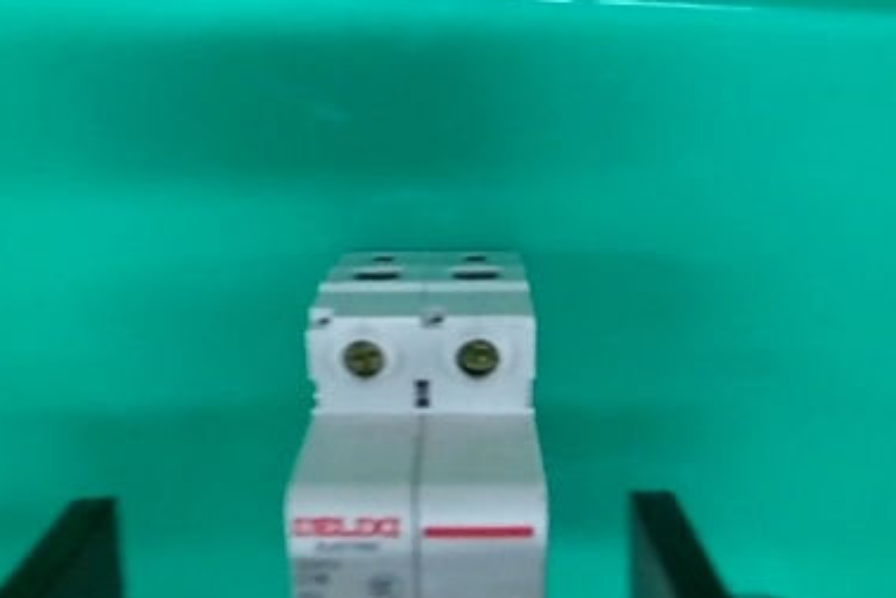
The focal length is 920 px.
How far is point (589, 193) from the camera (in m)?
0.18
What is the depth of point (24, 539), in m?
0.20
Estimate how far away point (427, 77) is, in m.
0.18
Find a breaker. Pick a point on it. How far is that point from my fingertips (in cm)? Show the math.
Where the fingertips would meet: at (374, 516), depth ≈ 16.4 cm
Breaker: at (418, 535), depth ≈ 12.5 cm
Ahead = object depth - fingertip depth = 12.5 - 16.4 = -3.9 cm
Right of the fingertips ≈ 0.9 cm
Down from the fingertips ≈ -1.2 cm
Distance = √(ahead² + right² + down²) = √((-3.9)² + 0.9² + (-1.2)²) = 4.2 cm
